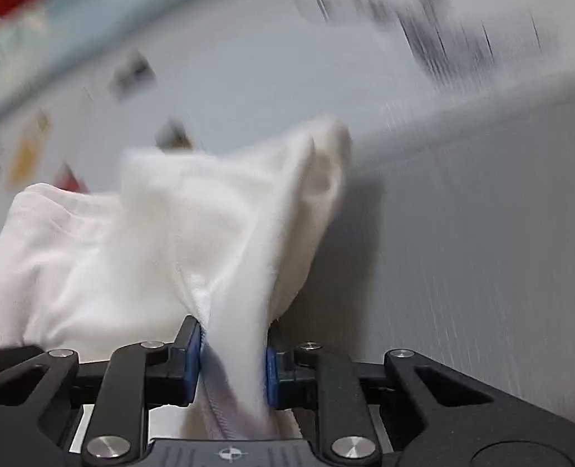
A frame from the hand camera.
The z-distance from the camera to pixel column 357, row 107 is 27.9 centimeters.
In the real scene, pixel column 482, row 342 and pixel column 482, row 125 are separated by 13.1 centimeters, point to point.
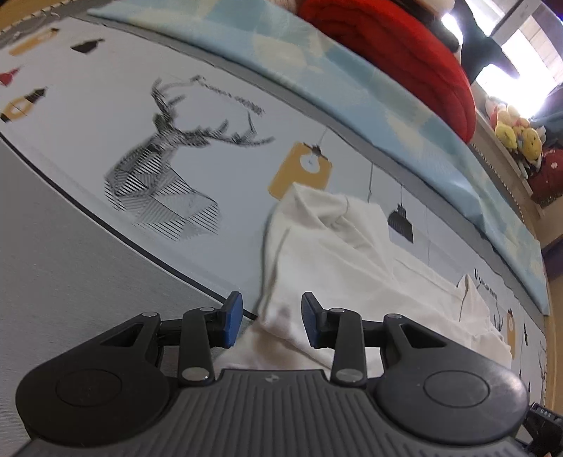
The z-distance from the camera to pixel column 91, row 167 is 20.6 centimeters.
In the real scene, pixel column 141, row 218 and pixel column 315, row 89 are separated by 37.9 centimeters, point to point.
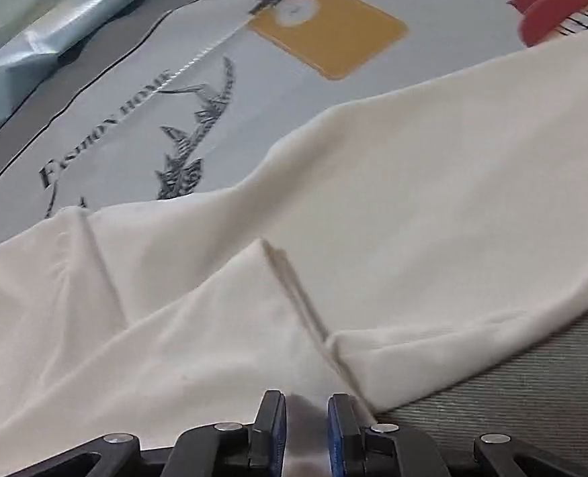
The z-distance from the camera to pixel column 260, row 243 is 21.2 centimeters.
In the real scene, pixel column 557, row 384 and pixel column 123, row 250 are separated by 21.1 centimeters, point to point.
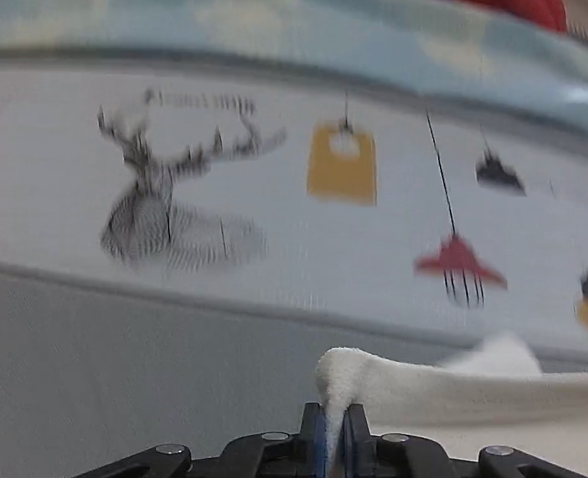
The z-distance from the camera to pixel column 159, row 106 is 47.7 centimeters.
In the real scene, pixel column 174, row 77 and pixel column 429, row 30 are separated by 39.5 centimeters, point to point.
